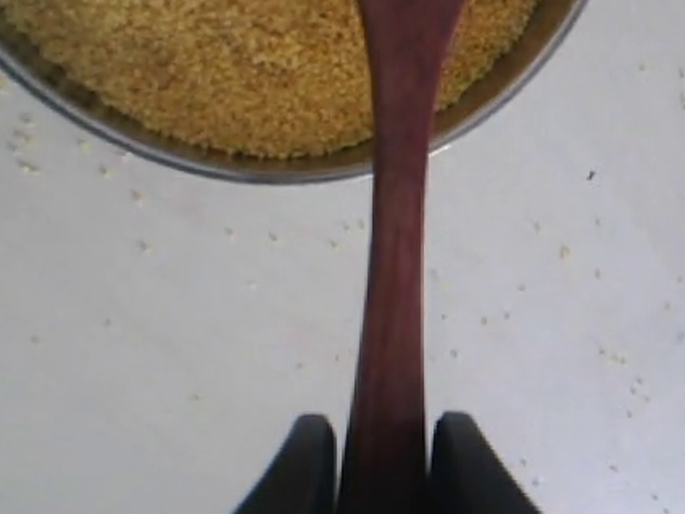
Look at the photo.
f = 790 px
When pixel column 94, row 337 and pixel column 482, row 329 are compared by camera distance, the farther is pixel column 482, row 329.
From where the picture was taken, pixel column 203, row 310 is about twenty-three centimetres away.
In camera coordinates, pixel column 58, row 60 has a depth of sixteen centimetres.
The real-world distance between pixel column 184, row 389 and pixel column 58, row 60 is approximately eleven centimetres.
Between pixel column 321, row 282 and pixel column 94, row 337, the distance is seven centimetres.
